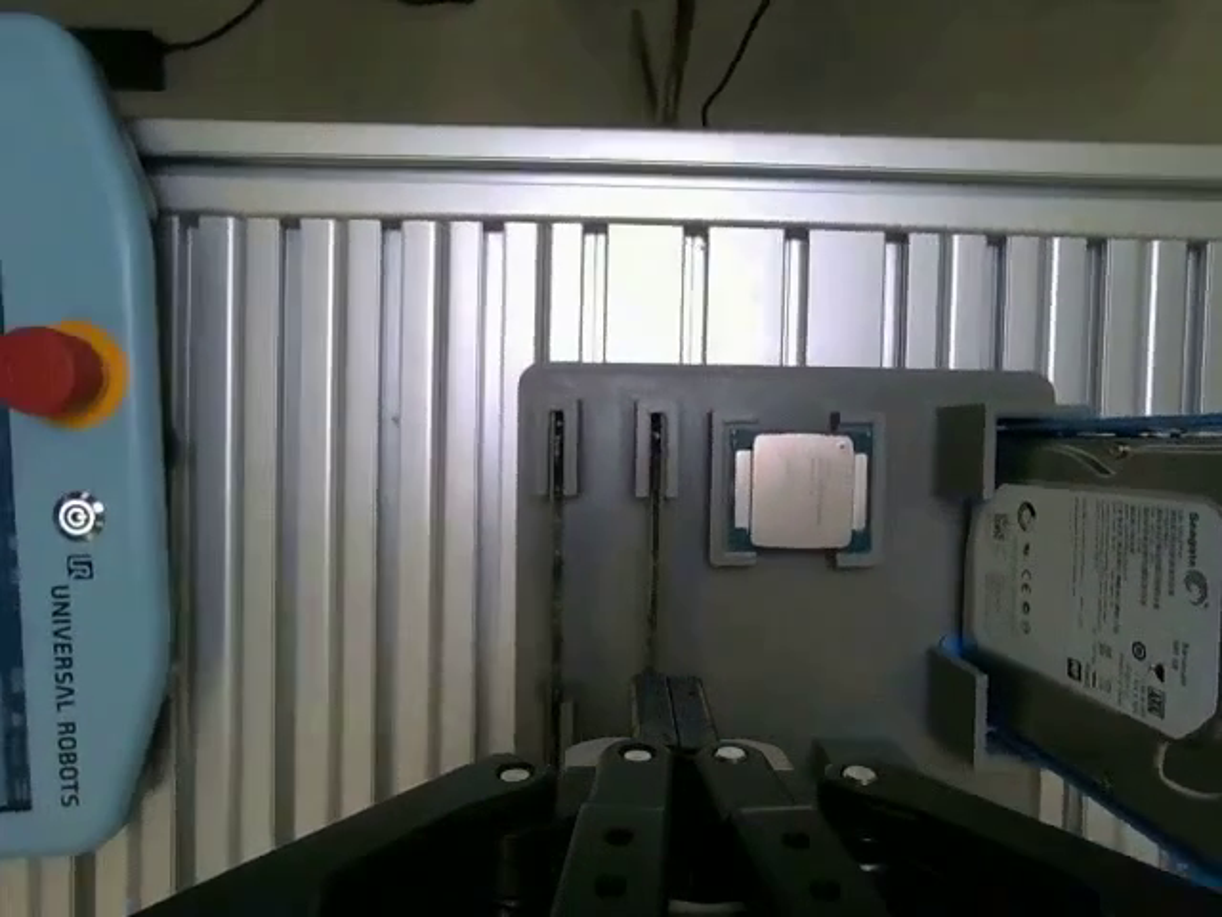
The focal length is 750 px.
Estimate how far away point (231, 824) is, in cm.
29.9
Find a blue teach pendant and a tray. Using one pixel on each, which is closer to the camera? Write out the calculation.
Blue teach pendant: pixel (77, 440), depth ≈ 25.9 cm
Tray: pixel (804, 648), depth ≈ 29.1 cm
Compare the depths: 25.9 < 29.1
Closer to the camera: blue teach pendant
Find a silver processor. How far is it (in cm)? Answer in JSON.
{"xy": [797, 491], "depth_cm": 27.6}
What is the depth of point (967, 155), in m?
0.29
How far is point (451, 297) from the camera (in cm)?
29.8
